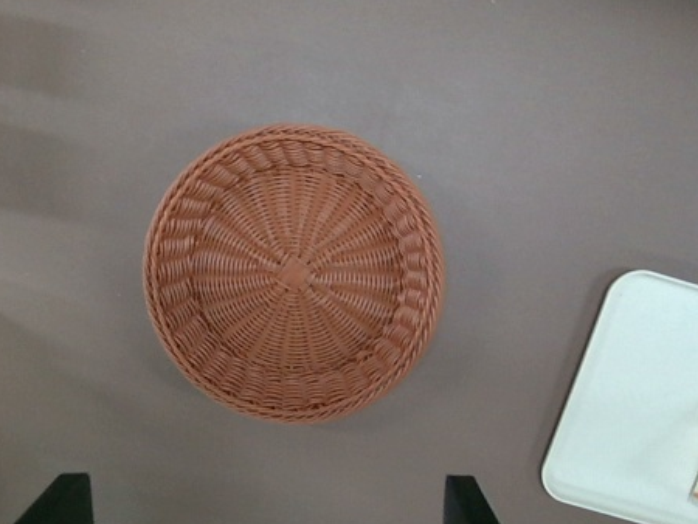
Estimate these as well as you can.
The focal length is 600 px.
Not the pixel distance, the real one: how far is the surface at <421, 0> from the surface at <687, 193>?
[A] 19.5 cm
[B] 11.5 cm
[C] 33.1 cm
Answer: C
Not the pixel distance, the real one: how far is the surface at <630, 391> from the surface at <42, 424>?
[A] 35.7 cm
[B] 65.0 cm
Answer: B
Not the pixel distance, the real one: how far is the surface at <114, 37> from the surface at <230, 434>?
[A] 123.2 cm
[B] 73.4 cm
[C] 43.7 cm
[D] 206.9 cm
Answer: C
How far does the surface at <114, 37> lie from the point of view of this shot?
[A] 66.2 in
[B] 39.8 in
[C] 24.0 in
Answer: C
